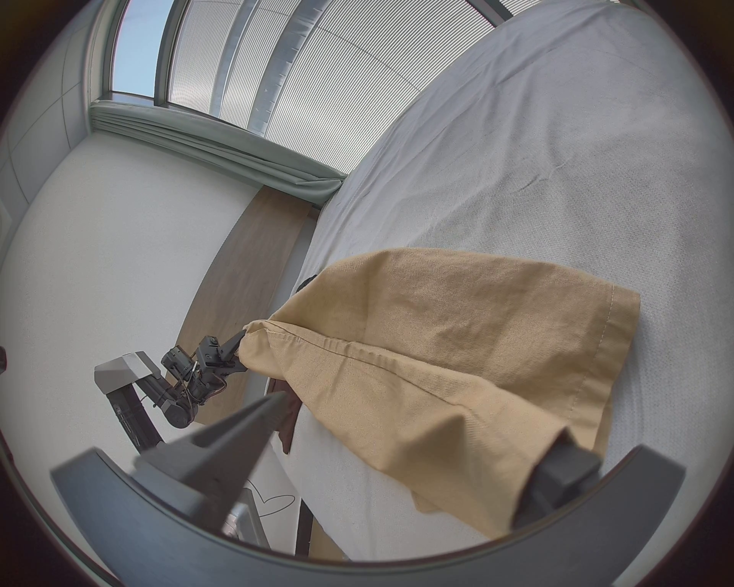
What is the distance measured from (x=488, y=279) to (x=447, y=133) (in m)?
0.391

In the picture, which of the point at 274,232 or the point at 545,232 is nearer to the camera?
the point at 545,232

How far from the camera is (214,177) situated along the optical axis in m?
1.074

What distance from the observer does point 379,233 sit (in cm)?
41.1

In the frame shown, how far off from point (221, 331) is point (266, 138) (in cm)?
118.3

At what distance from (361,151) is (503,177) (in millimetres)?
1177

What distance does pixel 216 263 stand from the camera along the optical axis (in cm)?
91.3

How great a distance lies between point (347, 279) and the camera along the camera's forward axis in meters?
0.198

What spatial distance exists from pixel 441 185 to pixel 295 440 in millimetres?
613

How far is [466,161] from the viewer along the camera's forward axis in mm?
246

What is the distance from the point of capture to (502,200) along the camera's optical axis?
174 mm

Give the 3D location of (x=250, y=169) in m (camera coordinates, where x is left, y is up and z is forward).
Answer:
(0.754, 0.810, 1.045)

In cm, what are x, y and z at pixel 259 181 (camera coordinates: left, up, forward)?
(70.4, 73.5, 109.9)

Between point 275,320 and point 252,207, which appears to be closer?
point 275,320

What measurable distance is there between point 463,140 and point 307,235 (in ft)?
3.835

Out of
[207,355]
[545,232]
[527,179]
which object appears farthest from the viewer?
[207,355]

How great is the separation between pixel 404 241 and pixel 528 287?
0.776ft

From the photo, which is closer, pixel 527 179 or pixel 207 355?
pixel 527 179

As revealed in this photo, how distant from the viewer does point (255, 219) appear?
1.113 meters

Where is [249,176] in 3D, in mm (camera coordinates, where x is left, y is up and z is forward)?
(769, 768, 1069)

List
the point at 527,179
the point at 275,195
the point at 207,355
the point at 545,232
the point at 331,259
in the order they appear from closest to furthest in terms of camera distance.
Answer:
the point at 545,232 → the point at 527,179 → the point at 207,355 → the point at 331,259 → the point at 275,195

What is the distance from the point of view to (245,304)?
934 millimetres

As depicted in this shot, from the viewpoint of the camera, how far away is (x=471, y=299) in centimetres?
11.8
